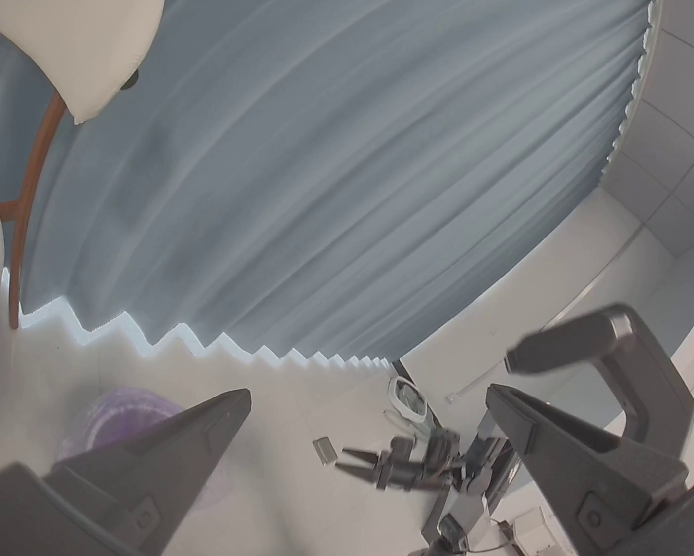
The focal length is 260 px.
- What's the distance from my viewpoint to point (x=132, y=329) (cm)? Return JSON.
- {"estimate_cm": 67.1}
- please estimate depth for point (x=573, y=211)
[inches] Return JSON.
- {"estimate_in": 75.8}
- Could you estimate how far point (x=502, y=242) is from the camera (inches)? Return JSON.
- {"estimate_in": 57.7}
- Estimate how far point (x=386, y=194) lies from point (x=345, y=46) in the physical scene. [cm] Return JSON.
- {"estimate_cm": 40.5}
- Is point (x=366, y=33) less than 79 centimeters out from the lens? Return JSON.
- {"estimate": true}
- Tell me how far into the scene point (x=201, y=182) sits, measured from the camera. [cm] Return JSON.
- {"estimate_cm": 46.3}
